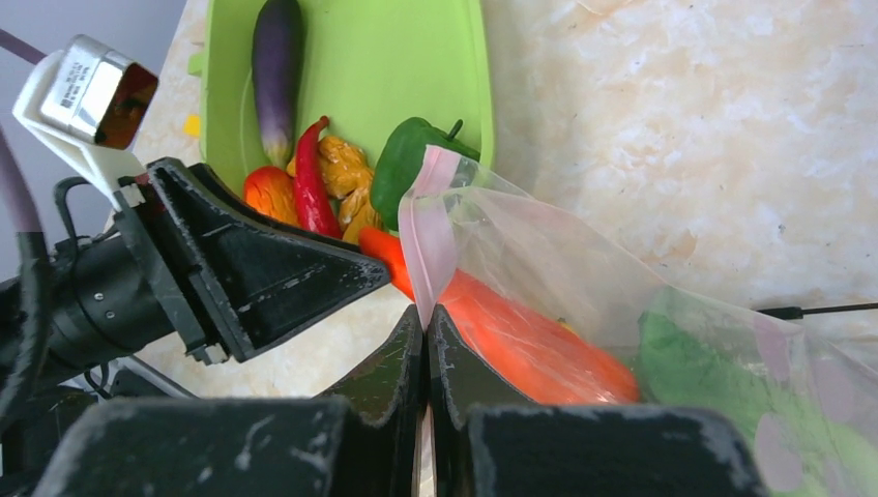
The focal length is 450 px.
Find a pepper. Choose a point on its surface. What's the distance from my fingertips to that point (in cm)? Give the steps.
Where the fingertips would meet: pixel (427, 313), depth ≈ 14.9 cm
Pepper: pixel (401, 161), depth ≈ 34.0 cm
Forward = object depth − fingertip depth = 34.0 − 14.9 = 19.1 cm
Right of the fingertips ≈ -2.5 cm
Down from the fingertips ≈ -8.9 cm
Distance = √(forward² + right² + down²) = √(19.1² + (-2.5)² + (-8.9)²) = 21.2 cm
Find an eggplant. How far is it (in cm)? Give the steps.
Position in the image: (279, 33)
Edge pixels: (253, 83), (300, 83)
Size in pixels = 300 − 253 = 47 px
True size ≈ 4.8 cm
Depth = focal length × true size / size in pixels = 450 × 4.8 / 47 = 46.0 cm
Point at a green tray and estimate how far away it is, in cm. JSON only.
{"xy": [394, 51], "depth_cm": 44.3}
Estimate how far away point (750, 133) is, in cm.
30.5
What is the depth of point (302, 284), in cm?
22.8
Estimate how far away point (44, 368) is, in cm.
20.2
